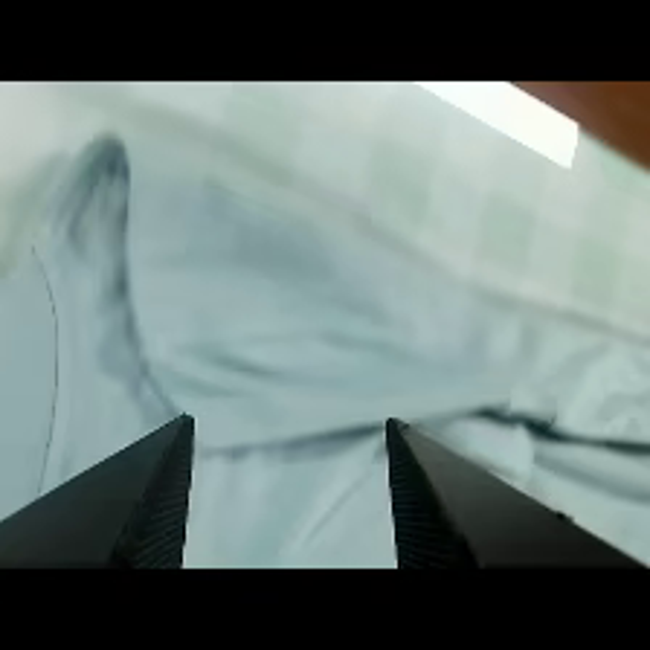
> Farther one, the surface at <219, 384> or the surface at <506, 253>? Reply in plain English.
Farther: the surface at <506, 253>
> In this picture, how far from the camera is the surface at <338, 494>? (Unit: centimetres) Reply in plain English.
32.6cm, roughly.
> Between the surface at <190, 245> and the surface at <573, 491>, which is nearer the lens? Reply in plain English.
It looks like the surface at <190, 245> is nearer.
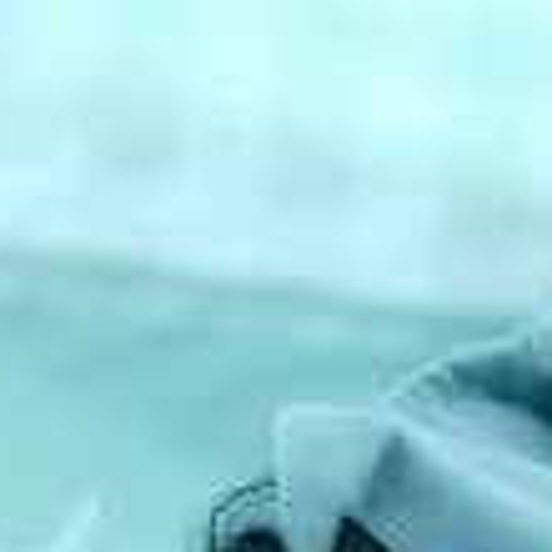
> Farther one, the surface at <439, 52> or the surface at <127, 469>? Reply in plain English.
Farther: the surface at <439, 52>
> In this picture, how far from the camera is the surface at <92, 434>? (Unit: centimetres) Reply in plain English.
46.5cm, roughly.
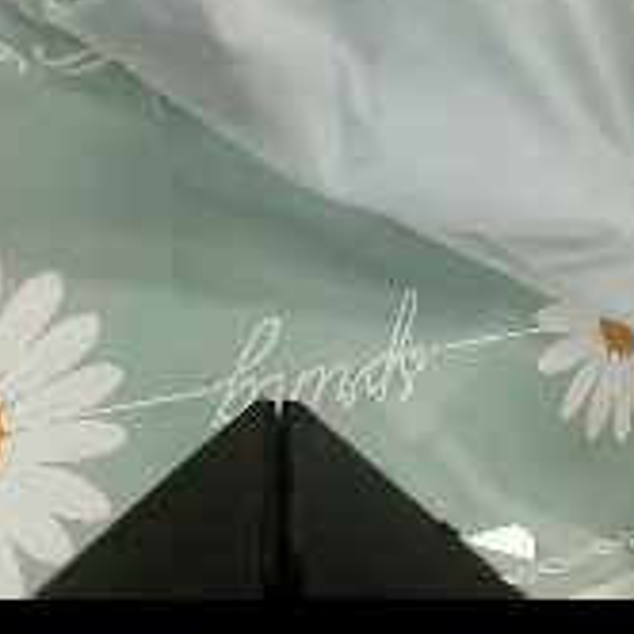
> Farther one, the surface at <24, 357> or the surface at <425, 257>? Reply in plain English.
Farther: the surface at <425, 257>
> In this picture, how far from the camera is the surface at <402, 227>? (Unit: centimetres) Reply in plain English.
36.2cm, roughly.
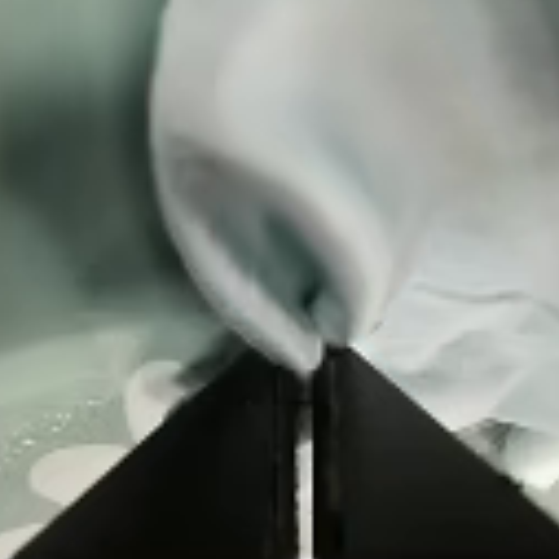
> In this picture, how far from the camera is the surface at <239, 28>? (Unit: centimetres) Reply in plain English.
12.6cm, roughly.
